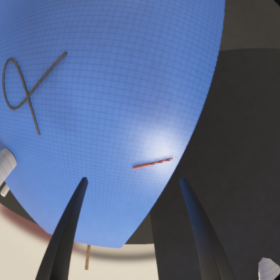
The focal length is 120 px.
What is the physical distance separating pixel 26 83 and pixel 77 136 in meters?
0.127

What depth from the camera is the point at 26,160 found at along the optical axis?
18.2 centimetres

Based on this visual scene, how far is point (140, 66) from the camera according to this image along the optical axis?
0.425ft

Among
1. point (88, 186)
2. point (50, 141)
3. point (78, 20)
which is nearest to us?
point (78, 20)

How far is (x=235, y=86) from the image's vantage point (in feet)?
1.016

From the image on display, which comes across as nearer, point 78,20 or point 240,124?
point 78,20

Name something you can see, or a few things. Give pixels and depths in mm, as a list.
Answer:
- can (5, 168): 136 mm

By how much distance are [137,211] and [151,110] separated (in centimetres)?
26.2

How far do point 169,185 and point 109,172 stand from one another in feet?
1.897

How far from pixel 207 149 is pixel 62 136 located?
483mm

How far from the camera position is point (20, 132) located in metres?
0.151

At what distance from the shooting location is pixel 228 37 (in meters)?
0.638

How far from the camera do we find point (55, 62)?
0.352 ft

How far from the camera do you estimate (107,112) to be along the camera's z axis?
155 mm

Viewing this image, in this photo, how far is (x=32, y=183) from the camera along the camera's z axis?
0.217m

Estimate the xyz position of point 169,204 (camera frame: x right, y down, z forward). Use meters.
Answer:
(0.177, 0.376, 0.627)

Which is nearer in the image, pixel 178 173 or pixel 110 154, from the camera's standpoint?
pixel 110 154

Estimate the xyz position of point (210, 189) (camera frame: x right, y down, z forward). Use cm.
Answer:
(26.1, 17.9, 37.2)
